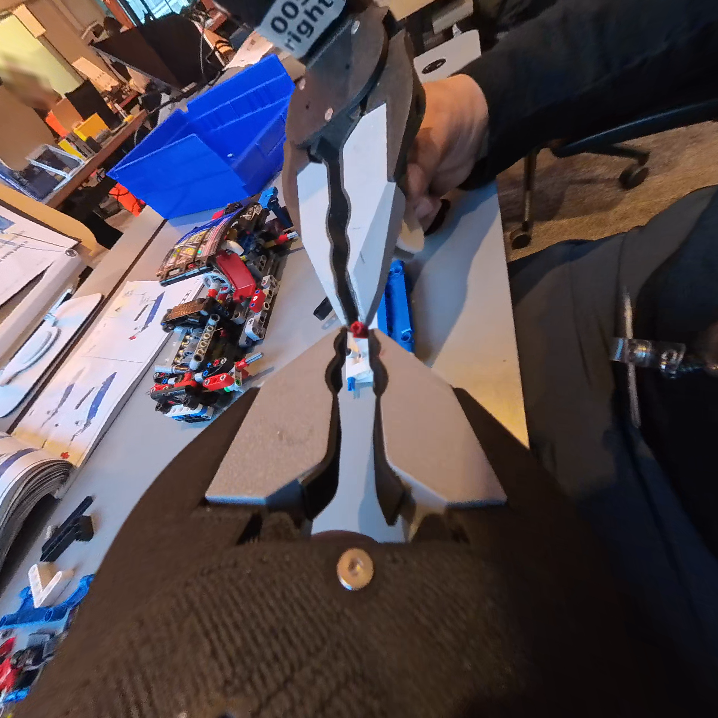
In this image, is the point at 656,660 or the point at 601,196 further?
the point at 601,196

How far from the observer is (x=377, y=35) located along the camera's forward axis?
0.14m

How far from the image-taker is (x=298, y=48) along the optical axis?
16.6 centimetres

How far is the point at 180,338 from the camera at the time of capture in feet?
0.86

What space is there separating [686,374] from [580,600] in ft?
0.51

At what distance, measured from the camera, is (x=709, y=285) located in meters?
0.14

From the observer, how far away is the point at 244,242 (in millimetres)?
282

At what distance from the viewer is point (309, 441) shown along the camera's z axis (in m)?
0.08

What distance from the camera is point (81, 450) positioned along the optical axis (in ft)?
0.96

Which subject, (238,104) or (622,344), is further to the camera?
(238,104)

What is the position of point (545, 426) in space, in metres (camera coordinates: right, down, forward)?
(0.147, 0.053, 0.237)

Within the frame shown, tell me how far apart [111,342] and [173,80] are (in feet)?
2.45

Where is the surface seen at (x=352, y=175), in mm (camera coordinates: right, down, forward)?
(-3, -91, 149)

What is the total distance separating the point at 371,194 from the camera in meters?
0.14

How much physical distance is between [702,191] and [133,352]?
0.58 meters

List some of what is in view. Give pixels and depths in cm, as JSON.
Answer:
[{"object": "part-built car chassis", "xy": [217, 318], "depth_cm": 25.6}, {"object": "white-and-blue subassembly", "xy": [359, 359], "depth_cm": 20.0}]

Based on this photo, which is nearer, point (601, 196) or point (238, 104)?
point (238, 104)

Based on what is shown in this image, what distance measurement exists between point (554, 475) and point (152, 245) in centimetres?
68.1
